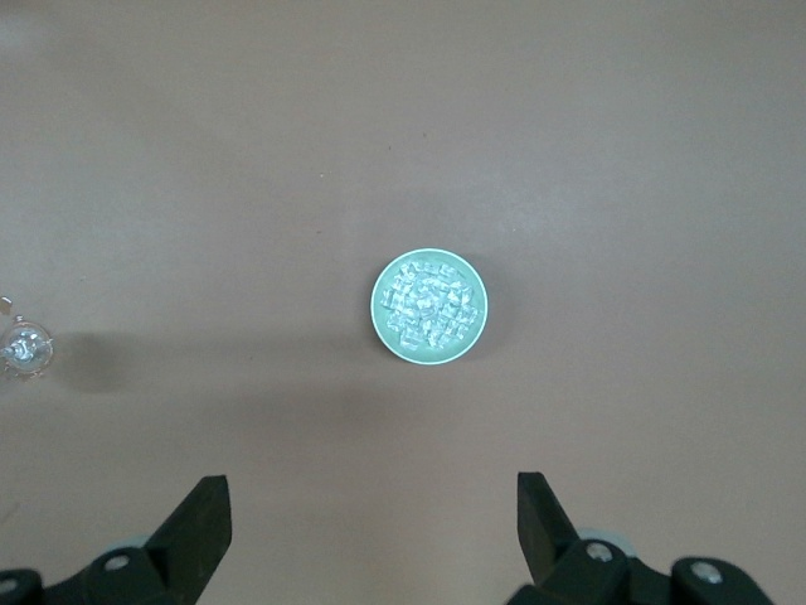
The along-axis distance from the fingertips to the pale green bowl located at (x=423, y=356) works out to 42.0 cm.
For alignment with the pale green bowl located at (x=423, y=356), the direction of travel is right.
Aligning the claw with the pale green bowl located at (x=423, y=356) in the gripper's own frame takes 3.6 cm to the right and 5.1 cm down.
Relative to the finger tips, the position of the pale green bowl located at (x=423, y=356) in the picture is higher.
